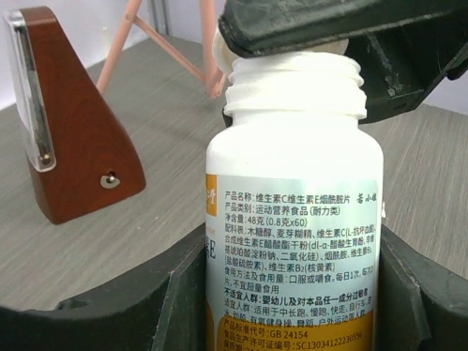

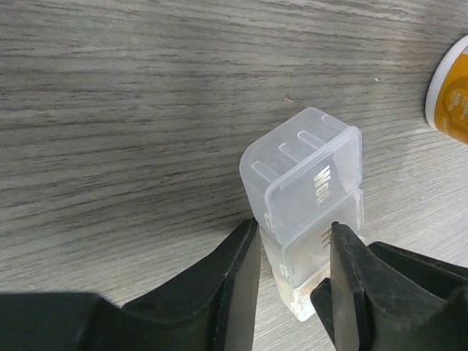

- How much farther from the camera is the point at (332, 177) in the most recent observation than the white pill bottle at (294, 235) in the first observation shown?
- 0.035 metres
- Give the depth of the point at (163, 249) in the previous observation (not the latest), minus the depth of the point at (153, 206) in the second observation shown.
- 0.305 metres
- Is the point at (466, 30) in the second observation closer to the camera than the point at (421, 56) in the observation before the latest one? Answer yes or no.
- No
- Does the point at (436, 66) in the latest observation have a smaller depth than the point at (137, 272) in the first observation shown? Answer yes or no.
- No
